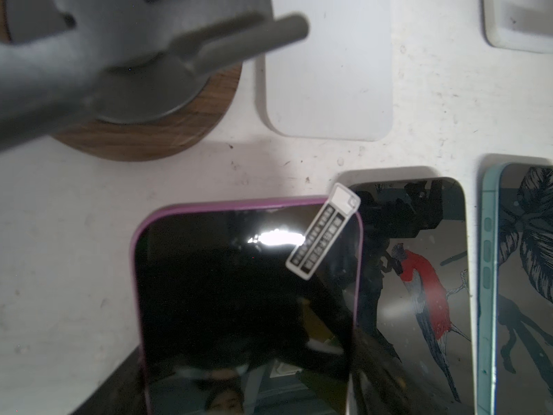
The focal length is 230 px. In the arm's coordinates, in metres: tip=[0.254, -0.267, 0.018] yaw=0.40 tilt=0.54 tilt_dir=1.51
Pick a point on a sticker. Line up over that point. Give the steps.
Sticker: at (340, 206)
Spot straight below the gripper: (253, 337)
Error right in the image ≈ 0.025 m
Error up in the image ≈ 0.048 m
Image right, in the arm's axes = (cos(yaw), sin(yaw)) = (cos(0.40), sin(0.40)) = (0.921, 0.389)
Image up, in the arm's axes = (-sin(yaw), cos(yaw)) = (-0.389, 0.921)
Move = error right × image right + error up × image up = 0.025 × (0.921, 0.389) + 0.048 × (-0.389, 0.921) = (0.004, 0.054) m
Goal = tip + move = (0.254, -0.267) + (0.004, 0.054) = (0.258, -0.213) m
Length of the move = √(0.004² + 0.054²) = 0.054 m
Lined up before moving (within 0.02 m)? 0.054 ≥ 0.02, so no
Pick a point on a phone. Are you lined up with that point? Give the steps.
Phone: at (530, 222)
Spot straight below the gripper: (253, 337)
Error right in the image ≈ 0.168 m
Error up in the image ≈ 0.039 m
Image right, in the arm's axes = (cos(yaw), sin(yaw)) = (cos(0.40), sin(0.40)) = (0.921, 0.389)
Image up, in the arm's axes = (-sin(yaw), cos(yaw)) = (-0.389, 0.921)
Move = error right × image right + error up × image up = 0.168 × (0.921, 0.389) + 0.039 × (-0.389, 0.921) = (0.140, 0.101) m
Goal = tip + move = (0.254, -0.267) + (0.140, 0.101) = (0.394, -0.166) m
Length of the move = √(0.140² + 0.101²) = 0.173 m
Lined up (within 0.02 m)? 0.173 ≥ 0.02, so no
